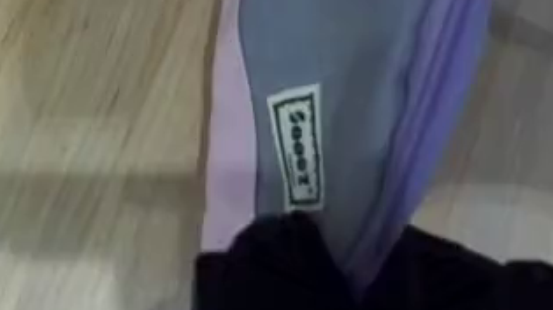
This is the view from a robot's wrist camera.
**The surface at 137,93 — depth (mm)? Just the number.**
253

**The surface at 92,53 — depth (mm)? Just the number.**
250

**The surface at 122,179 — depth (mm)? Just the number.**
245

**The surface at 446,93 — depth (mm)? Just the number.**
167

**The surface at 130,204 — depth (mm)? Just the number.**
244

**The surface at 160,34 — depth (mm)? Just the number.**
260

